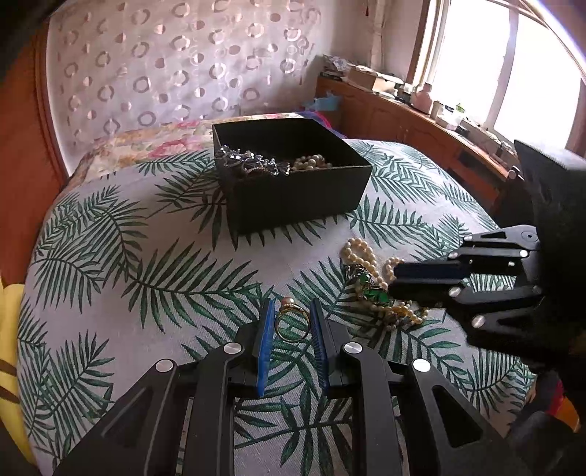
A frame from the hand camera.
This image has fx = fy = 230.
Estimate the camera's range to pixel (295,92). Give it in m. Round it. 1.7
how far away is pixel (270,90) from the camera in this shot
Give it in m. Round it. 1.6
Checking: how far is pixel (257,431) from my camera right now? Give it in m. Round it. 0.1
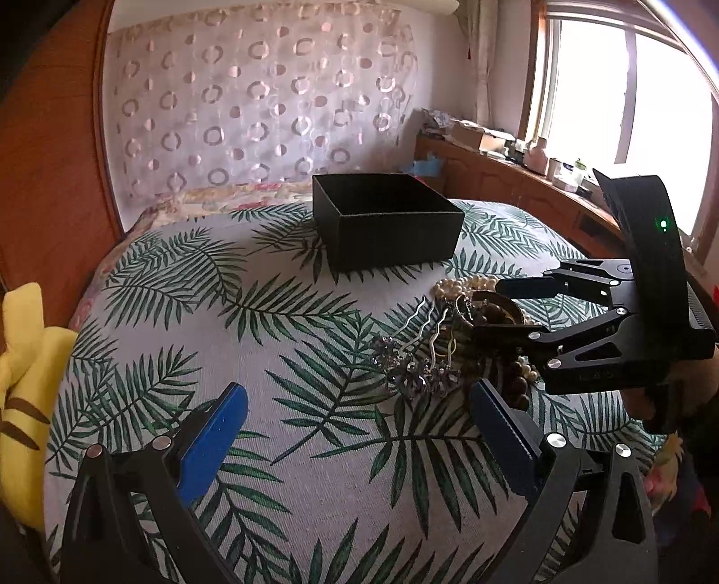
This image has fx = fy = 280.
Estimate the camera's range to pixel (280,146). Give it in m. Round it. 1.7
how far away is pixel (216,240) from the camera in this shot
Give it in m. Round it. 0.3
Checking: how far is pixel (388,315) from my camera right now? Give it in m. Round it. 0.2
